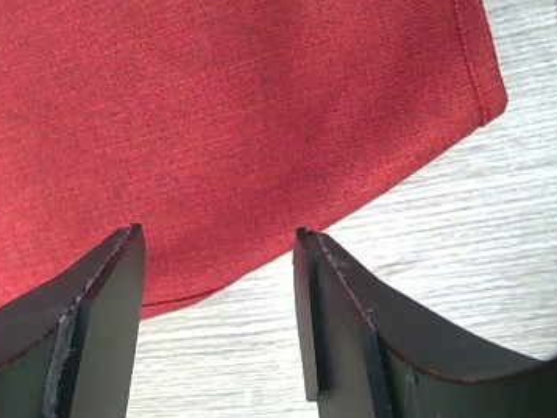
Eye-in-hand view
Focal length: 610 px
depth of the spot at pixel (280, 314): 264 mm
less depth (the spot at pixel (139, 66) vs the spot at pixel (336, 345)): the spot at pixel (336, 345)
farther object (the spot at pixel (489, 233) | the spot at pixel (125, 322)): the spot at pixel (489, 233)
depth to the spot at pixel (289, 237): 249 mm
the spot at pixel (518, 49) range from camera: 214 mm
